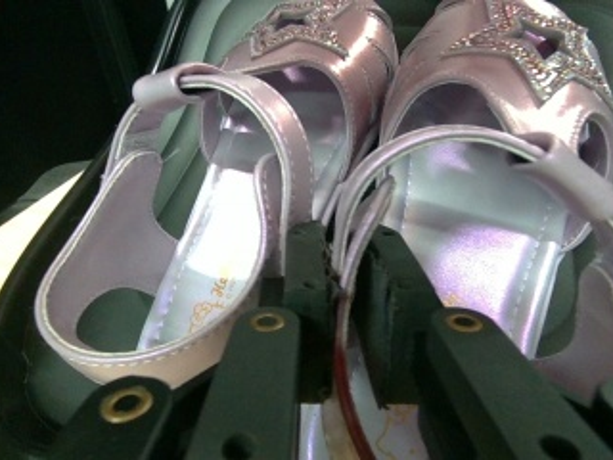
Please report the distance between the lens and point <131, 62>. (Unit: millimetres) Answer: 1200 mm
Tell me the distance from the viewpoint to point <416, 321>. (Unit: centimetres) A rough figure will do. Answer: 8 cm
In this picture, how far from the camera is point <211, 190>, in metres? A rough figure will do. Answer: 0.16 m
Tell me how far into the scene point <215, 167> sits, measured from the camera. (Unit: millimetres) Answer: 165 mm
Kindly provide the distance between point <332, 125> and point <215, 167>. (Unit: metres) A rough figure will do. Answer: 0.05 m
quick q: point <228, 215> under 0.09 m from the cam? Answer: No
